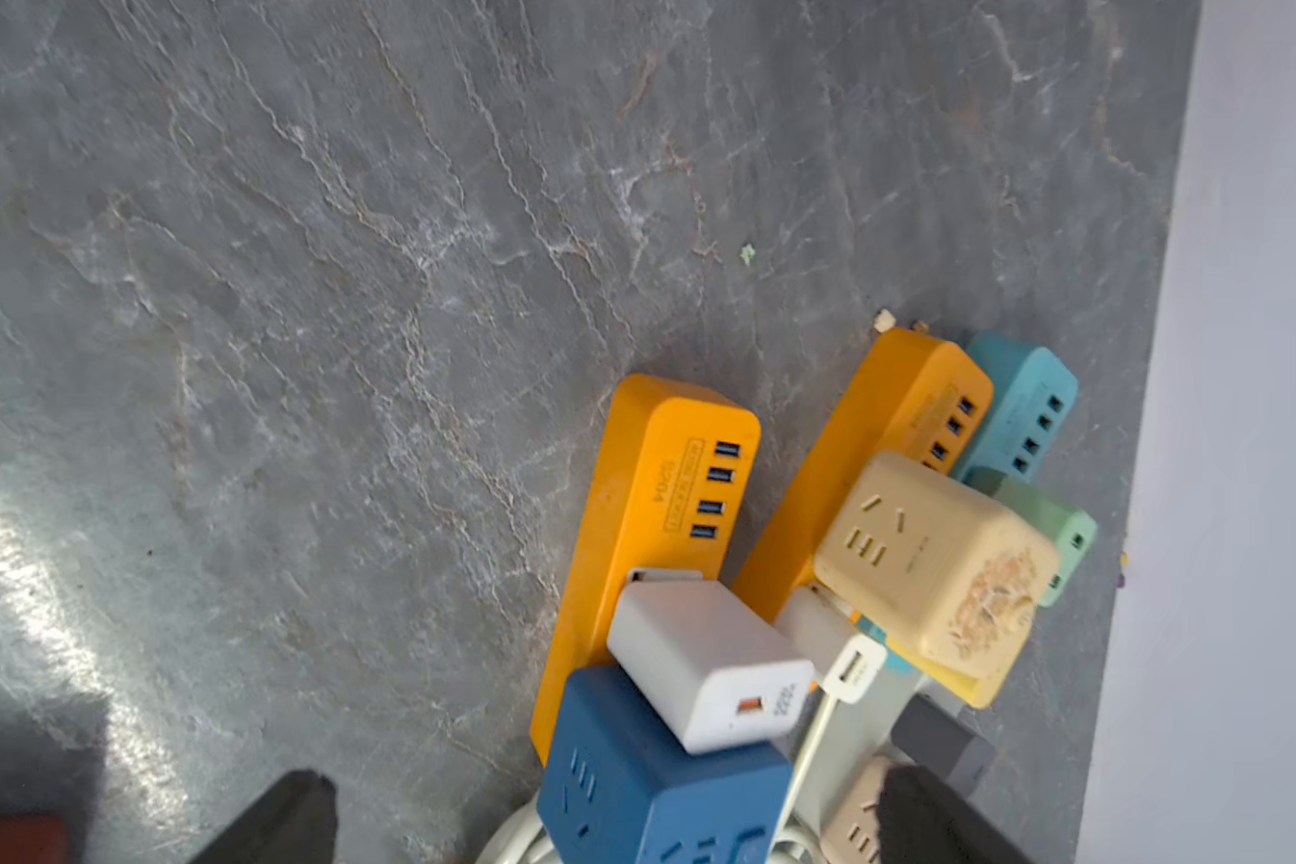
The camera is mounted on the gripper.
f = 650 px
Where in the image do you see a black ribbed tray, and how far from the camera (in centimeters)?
This image doesn't seem to have a black ribbed tray in it.
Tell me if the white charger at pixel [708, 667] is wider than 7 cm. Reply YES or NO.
NO
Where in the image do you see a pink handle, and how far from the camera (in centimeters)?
I don't see any pink handle in this image.
